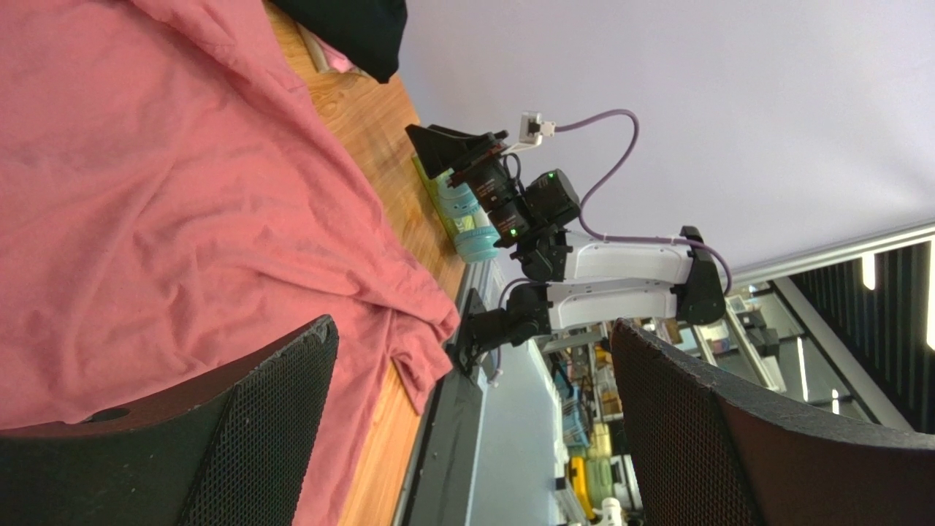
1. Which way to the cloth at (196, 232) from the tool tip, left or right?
The cloth at (196, 232) is positioned to the gripper's left.
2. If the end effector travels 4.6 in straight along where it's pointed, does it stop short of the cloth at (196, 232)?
yes
